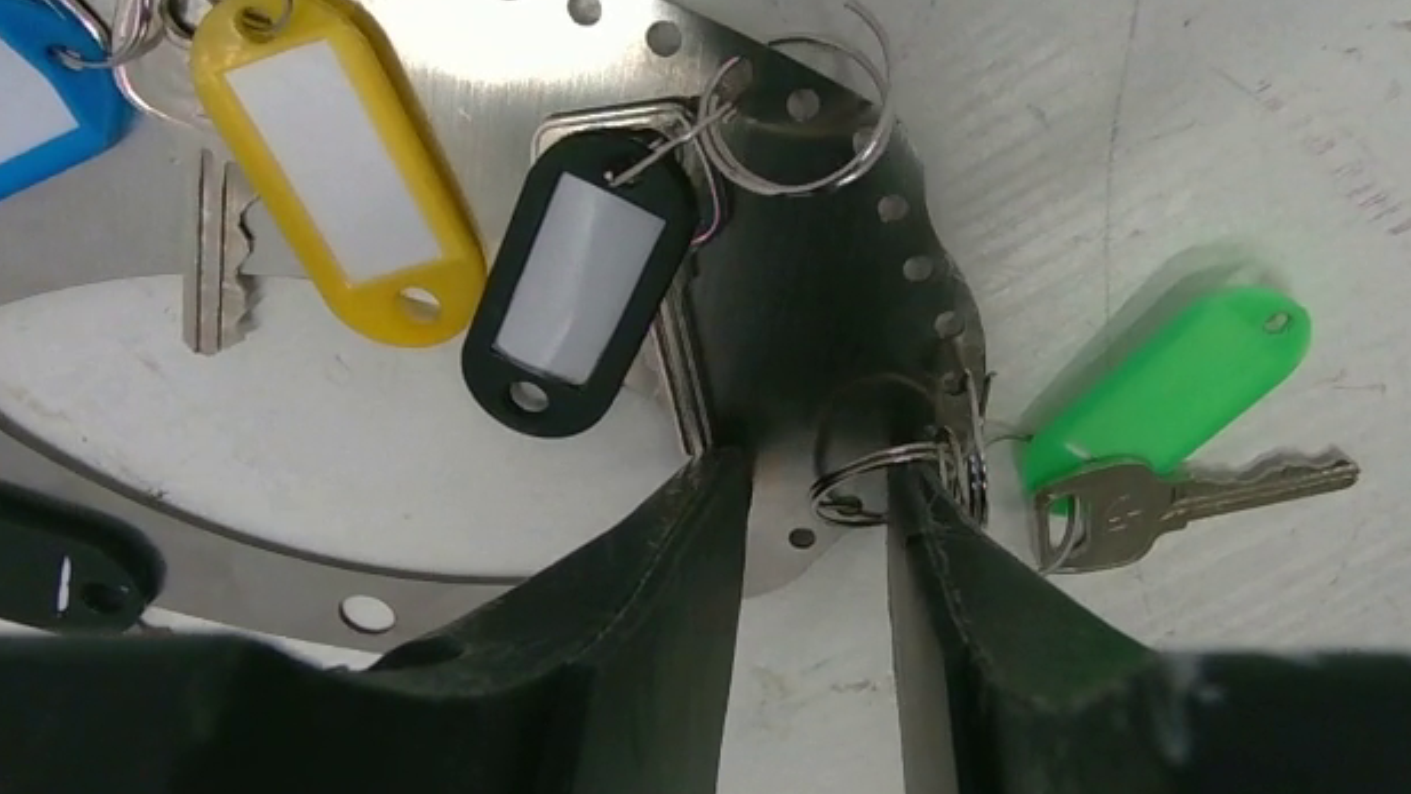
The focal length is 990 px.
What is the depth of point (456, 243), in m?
0.135
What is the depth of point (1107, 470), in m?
0.150
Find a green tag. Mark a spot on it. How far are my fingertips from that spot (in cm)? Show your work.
Where the fingertips would meet: at (813, 468), depth ≈ 14.9 cm
Green tag: at (1220, 355), depth ≈ 14.0 cm
Ahead = object depth - fingertip depth = 14.0 - 14.9 = -0.9 cm
Right of the fingertips ≈ 5.8 cm
Down from the fingertips ≈ -1.7 cm
Distance = √(ahead² + right² + down²) = √((-0.9)² + 5.8² + (-1.7)²) = 6.1 cm
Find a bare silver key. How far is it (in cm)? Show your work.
Position in the image: (1126, 502)
Edges: (1034, 540), (1288, 455)
Size in the image = √((1288 - 1034)² + (540 - 455)²) = 268 px
Actual size ≈ 4.2 cm
Distance from the camera = focal length · actual size / size in the image = 990 · 4.2 / 268 = 15.5 cm
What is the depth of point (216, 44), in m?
0.119
